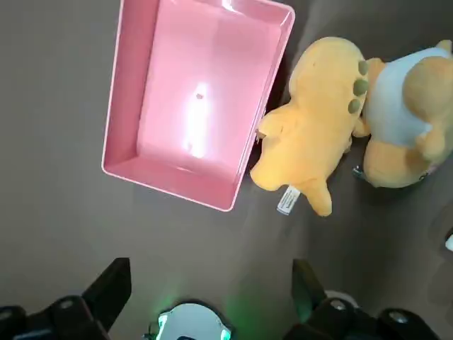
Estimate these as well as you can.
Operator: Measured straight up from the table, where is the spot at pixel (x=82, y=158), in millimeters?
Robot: It's 0 mm up.
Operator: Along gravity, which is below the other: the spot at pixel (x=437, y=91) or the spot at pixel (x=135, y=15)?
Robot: The spot at pixel (x=135, y=15) is lower.
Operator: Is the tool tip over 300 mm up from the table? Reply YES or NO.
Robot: YES.
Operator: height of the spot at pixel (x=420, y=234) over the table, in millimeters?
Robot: Its height is 0 mm.
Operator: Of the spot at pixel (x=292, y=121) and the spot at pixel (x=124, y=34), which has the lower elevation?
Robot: The spot at pixel (x=124, y=34) is lower.
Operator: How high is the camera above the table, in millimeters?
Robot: The camera is at 521 mm.
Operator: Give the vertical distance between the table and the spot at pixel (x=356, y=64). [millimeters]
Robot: Its height is 99 mm.
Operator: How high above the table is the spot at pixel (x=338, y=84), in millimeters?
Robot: Its height is 111 mm.
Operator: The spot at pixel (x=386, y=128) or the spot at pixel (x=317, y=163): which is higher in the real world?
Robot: The spot at pixel (x=317, y=163) is higher.
